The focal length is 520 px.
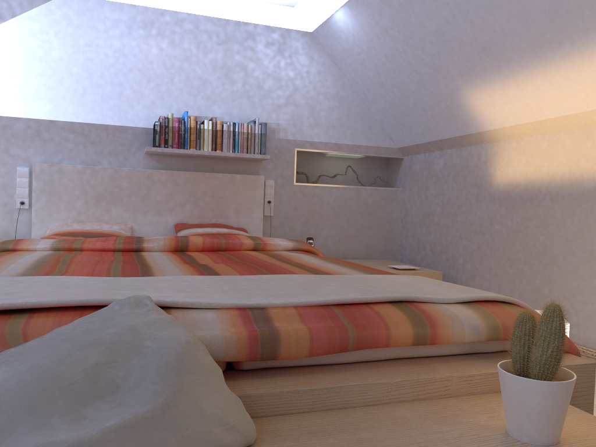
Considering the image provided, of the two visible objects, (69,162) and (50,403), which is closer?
(50,403)

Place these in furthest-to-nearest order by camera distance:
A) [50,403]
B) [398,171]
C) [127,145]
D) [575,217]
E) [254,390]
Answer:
[398,171], [127,145], [575,217], [254,390], [50,403]

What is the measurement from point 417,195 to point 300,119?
1186 millimetres

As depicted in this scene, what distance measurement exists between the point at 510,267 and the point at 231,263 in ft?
6.52

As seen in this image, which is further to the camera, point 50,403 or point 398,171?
point 398,171

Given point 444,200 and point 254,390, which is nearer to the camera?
point 254,390

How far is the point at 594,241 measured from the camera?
2.75m

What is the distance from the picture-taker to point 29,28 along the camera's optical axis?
3589 mm

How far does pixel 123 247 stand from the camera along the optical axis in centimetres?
277

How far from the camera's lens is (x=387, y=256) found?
4590 mm

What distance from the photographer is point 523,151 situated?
3.25 meters

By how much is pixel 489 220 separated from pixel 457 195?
0.40 m

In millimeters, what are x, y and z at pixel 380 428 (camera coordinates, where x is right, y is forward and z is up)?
(167, 1044, -414)

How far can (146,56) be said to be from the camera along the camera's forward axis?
3.85 metres

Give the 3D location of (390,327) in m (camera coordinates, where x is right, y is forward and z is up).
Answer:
(0.23, 1.28, -0.26)

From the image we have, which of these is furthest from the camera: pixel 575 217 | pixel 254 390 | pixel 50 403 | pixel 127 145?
pixel 127 145

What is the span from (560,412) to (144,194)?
3.30m

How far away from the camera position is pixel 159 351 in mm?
916

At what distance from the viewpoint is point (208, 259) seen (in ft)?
8.04

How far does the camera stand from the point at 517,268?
327 cm

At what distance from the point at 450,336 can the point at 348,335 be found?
11.5 inches

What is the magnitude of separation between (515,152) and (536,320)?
2.53 m

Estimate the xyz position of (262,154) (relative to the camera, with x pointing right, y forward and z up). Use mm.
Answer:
(-270, 3960, 529)
